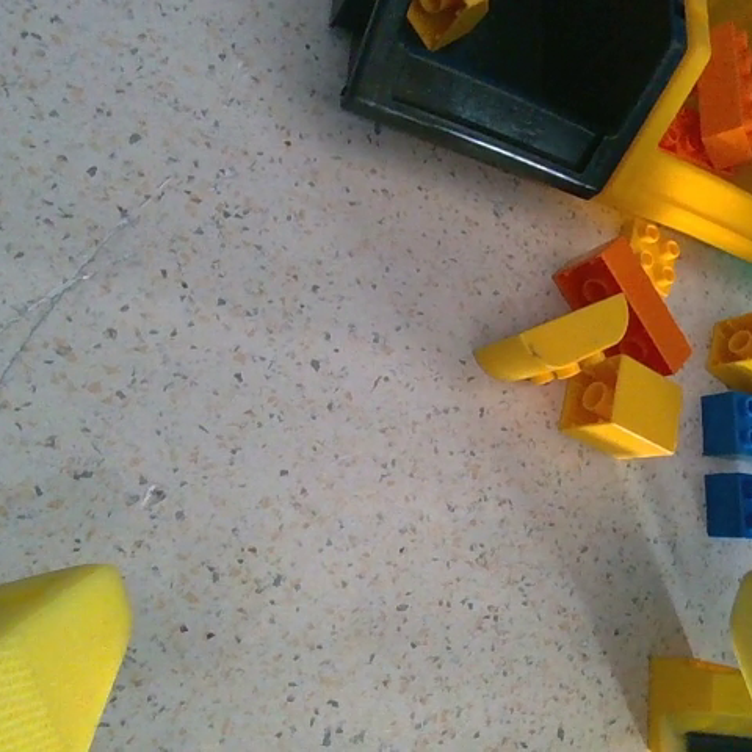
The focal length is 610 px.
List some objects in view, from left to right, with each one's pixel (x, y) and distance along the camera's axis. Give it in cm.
- black plastic bin: [556, 93]; 28.7 cm
- yellow curved toy brick: [558, 348]; 23.6 cm
- yellow toy brick: [619, 406]; 24.8 cm
- orange toy brick: [654, 337]; 26.5 cm
- yellow toy brick: [657, 256]; 31.0 cm
- orange toy brick: [682, 138]; 31.3 cm

